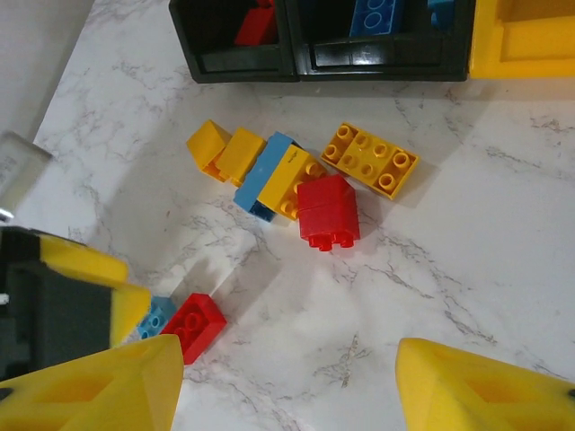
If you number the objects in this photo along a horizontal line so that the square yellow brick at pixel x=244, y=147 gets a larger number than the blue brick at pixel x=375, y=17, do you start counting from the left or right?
right
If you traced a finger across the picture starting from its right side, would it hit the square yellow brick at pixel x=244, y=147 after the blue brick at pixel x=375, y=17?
yes
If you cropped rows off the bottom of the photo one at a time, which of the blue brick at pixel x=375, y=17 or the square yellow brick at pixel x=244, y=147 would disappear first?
the square yellow brick
